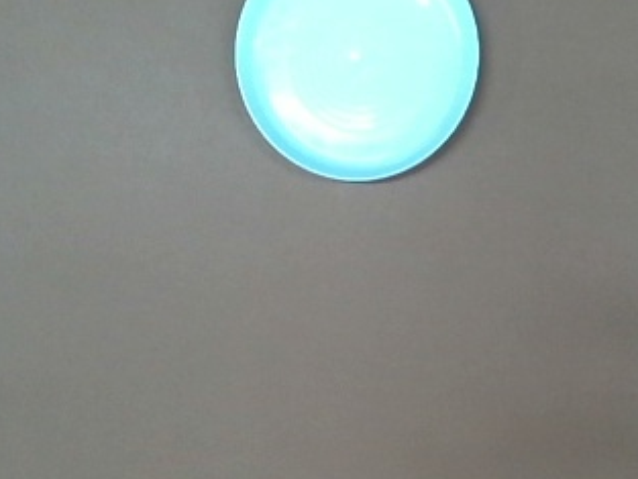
pixel column 410, row 153 depth (from camera): 0.621 m.
pixel column 583, row 237 camera range: 0.610 m.
pixel column 378, row 41 depth estimate: 0.626 m.
range pixel column 66, row 19 to pixel column 414, row 7: 0.278 m.
estimated 3D distance, pixel column 583, row 237 to pixel column 512, row 245: 0.057 m.
camera range to pixel column 512, row 31: 0.613 m.
